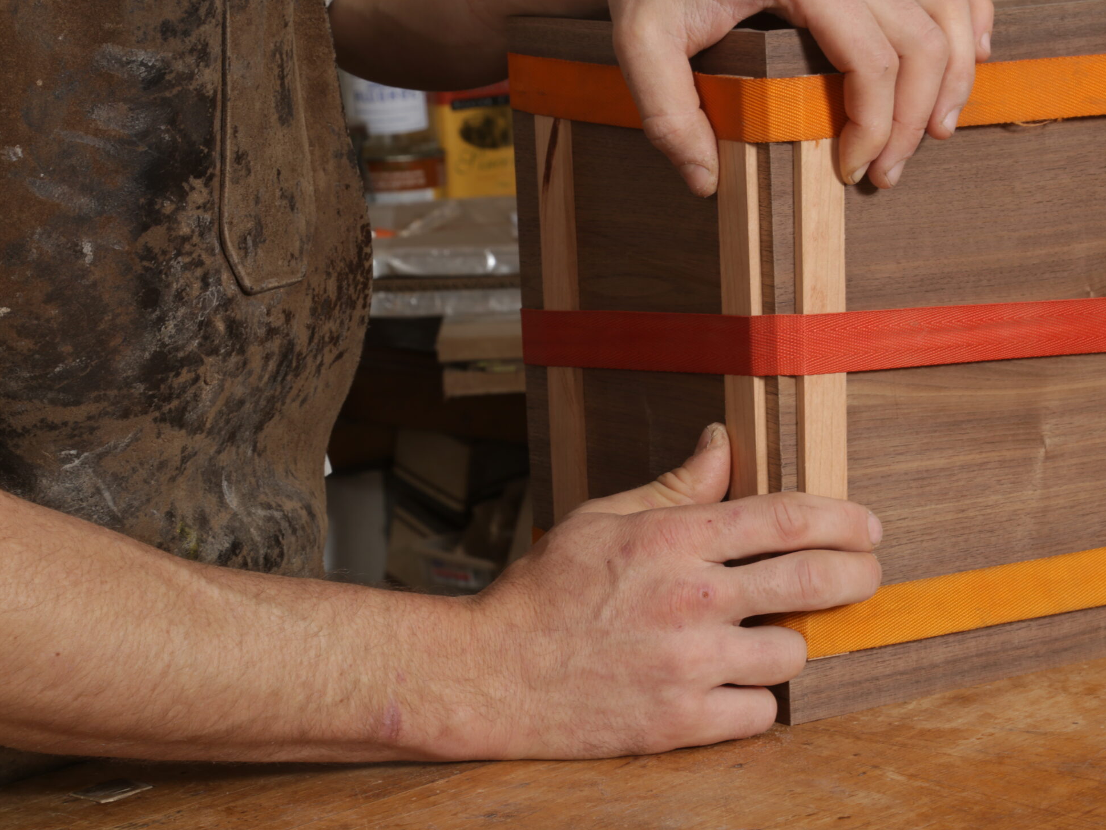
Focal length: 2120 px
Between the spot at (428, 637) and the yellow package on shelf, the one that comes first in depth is the spot at (428, 637).
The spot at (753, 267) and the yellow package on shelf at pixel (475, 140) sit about 911 millimeters from each other.
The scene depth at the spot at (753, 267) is 941 millimeters.
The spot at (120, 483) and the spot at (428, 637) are 188 millimeters apart.
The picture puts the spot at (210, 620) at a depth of 903 millimeters.
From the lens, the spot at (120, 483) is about 1013 millimeters away.
